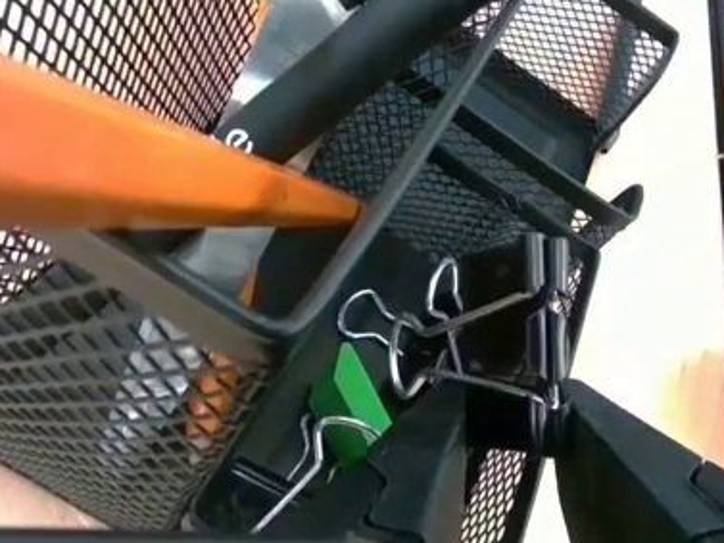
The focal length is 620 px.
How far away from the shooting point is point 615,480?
0.071m

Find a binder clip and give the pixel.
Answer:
(477, 332)

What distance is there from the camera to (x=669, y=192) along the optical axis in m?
0.259

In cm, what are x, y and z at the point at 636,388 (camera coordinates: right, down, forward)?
(9.0, 3.8, 19.4)

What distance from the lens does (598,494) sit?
76 millimetres

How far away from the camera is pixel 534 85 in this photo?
0.814 ft

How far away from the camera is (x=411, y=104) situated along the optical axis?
0.683 feet

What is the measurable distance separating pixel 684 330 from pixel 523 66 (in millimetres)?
122

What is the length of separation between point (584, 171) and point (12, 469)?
0.207 meters

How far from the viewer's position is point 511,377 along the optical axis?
9.8 cm

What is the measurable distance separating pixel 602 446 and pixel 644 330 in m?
0.151

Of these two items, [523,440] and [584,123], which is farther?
[584,123]

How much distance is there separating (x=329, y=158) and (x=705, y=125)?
219mm

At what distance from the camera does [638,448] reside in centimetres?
7.2

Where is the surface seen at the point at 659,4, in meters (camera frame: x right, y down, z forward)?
(0.173, -0.155, 0.348)

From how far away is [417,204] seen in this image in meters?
0.188

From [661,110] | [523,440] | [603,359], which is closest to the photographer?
[523,440]
